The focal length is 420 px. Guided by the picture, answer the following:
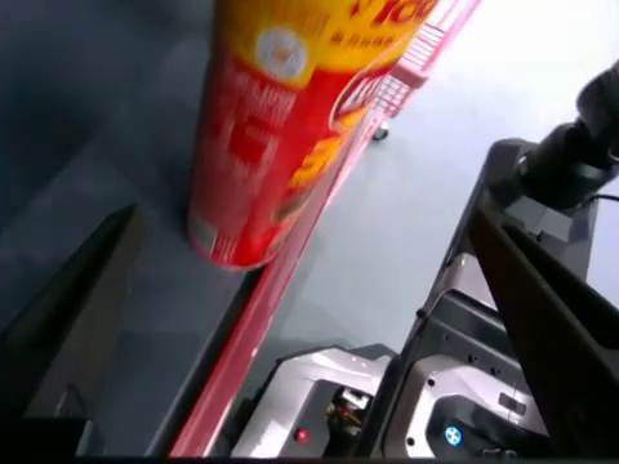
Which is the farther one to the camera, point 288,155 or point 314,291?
point 314,291

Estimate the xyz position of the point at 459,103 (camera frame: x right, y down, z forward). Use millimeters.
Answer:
(620, -530, 1810)

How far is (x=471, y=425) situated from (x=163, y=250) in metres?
0.334

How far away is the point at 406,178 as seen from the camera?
1585 millimetres

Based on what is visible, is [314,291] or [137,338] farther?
[314,291]

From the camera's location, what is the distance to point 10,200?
0.807ft

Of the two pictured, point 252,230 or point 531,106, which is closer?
point 252,230

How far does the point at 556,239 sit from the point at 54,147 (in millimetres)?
516

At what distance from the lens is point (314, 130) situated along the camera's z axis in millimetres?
161

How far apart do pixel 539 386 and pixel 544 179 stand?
0.470 meters

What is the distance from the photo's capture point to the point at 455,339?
45.1cm

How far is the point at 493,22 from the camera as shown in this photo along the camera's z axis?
80.36 inches

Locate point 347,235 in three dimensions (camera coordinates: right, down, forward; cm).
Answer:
(12.4, 1.3, 140.8)

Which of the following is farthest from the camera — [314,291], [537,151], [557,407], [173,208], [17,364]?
[314,291]

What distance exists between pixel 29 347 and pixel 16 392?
10 millimetres

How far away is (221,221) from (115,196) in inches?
3.52

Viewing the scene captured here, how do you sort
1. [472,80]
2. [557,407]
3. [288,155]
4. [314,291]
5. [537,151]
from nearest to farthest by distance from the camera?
1. [557,407]
2. [288,155]
3. [537,151]
4. [314,291]
5. [472,80]

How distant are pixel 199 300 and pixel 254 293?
0.036m

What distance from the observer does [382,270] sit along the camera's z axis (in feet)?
4.603

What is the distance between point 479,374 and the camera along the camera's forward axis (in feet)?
1.399

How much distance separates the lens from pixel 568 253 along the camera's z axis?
50.5 centimetres

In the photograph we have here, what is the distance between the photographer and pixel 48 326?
0.255 feet

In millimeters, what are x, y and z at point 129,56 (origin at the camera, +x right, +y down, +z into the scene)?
(-138, -135, 317)
